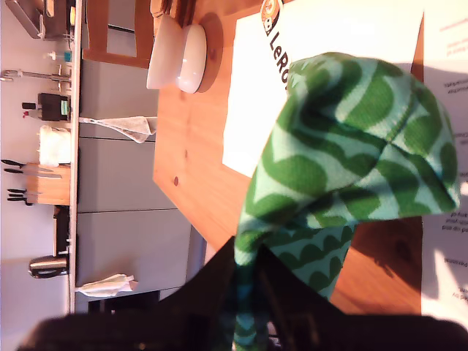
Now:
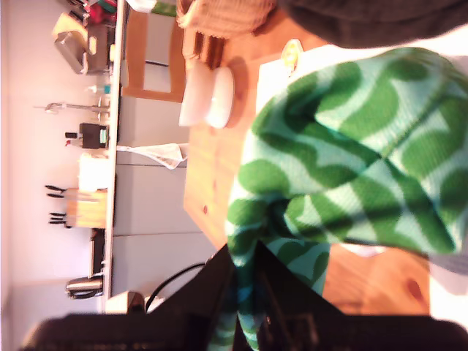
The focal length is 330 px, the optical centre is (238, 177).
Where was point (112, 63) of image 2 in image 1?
[72, 27]
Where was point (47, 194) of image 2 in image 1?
[5, 169]
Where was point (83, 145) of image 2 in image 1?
[43, 117]
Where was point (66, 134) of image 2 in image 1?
[23, 104]
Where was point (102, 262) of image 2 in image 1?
[68, 240]
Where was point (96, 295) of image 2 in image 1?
[60, 273]
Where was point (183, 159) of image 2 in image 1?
[151, 132]
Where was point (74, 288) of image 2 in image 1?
[39, 267]
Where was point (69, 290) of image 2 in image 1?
[33, 269]
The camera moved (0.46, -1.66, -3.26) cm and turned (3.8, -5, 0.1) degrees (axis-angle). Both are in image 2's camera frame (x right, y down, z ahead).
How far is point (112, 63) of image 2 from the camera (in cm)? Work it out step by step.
In image 1: (72, 27)
Lens distortion: small
Without the rotation = (72, 27) rotated by (-3.8, 5, -0.1) degrees = (110, 58)
Disparity in y = 58 − 63 = -5 px, too small to triangulate
Depth by eye ≈ 209.6 cm
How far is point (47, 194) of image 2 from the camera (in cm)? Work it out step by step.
In image 1: (5, 169)
Lens distortion: small
Without the rotation = (5, 169) rotated by (-3.8, 5, -0.1) degrees = (46, 191)
Disparity in y = 191 − 194 = -3 px, too small to triangulate
Depth by eye ≈ 227.9 cm
